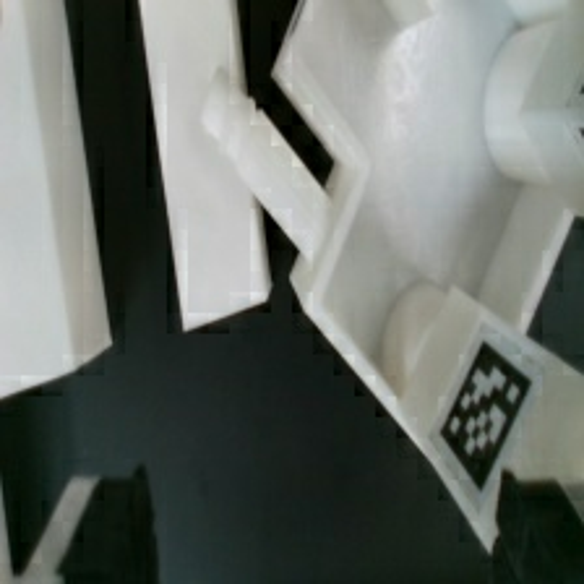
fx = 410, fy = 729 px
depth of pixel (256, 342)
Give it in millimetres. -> 179
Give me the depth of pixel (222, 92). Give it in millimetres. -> 134
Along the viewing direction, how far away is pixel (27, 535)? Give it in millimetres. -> 183
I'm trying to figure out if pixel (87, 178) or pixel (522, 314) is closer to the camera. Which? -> pixel (522, 314)
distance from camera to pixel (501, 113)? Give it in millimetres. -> 150
